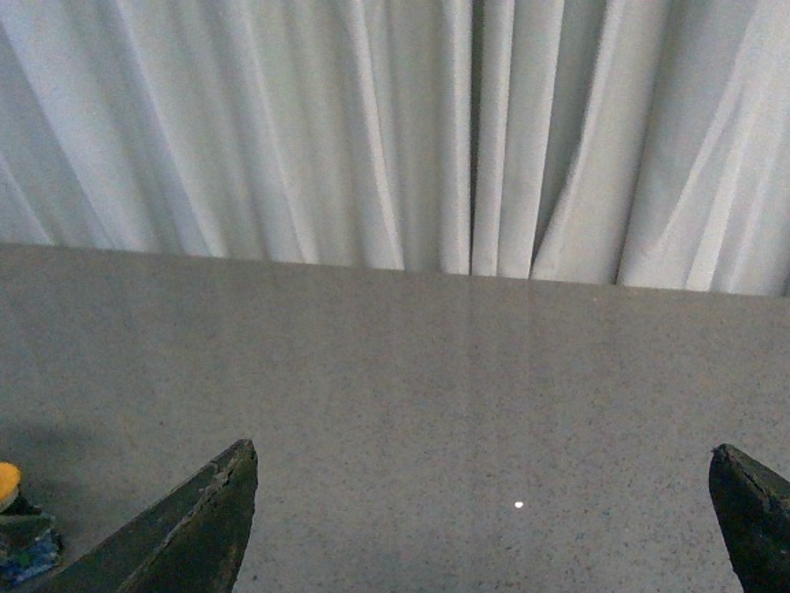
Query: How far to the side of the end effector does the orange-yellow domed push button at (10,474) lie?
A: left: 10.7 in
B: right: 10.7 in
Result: A
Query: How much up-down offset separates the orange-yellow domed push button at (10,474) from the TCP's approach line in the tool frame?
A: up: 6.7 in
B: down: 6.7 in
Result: B
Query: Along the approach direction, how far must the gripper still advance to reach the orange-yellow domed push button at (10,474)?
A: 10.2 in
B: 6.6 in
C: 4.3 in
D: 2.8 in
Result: B
